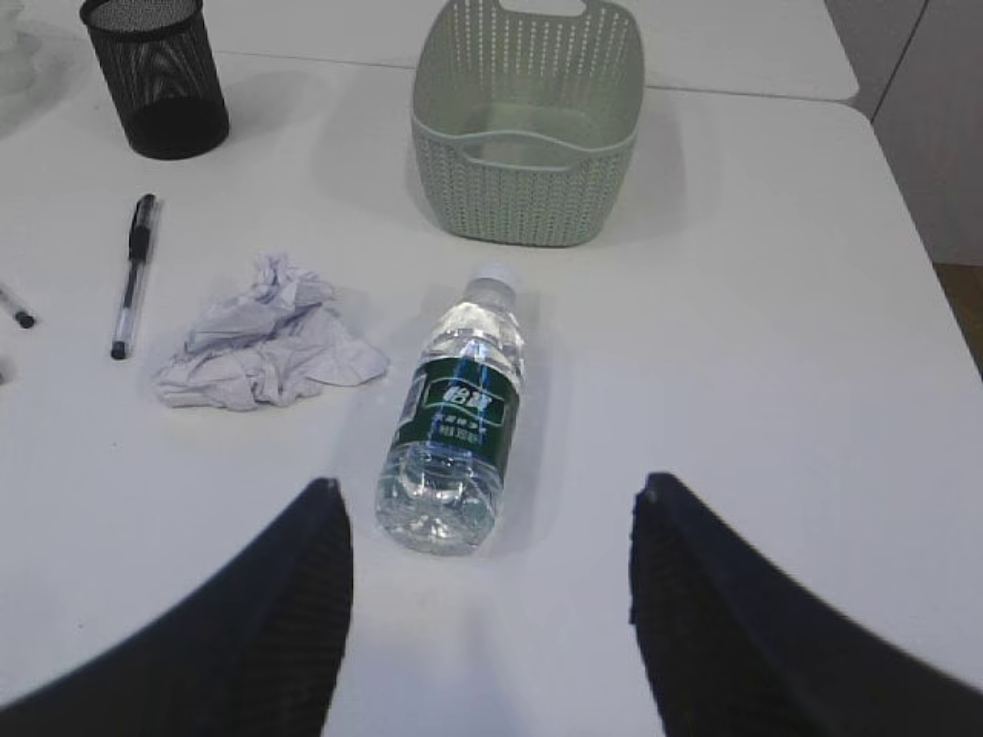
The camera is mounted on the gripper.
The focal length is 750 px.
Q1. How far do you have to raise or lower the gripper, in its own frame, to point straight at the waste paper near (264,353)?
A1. 11.1 centimeters down

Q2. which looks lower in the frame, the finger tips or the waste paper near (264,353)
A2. the finger tips

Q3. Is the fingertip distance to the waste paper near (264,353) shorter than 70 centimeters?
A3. yes

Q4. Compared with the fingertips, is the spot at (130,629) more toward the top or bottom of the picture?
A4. bottom

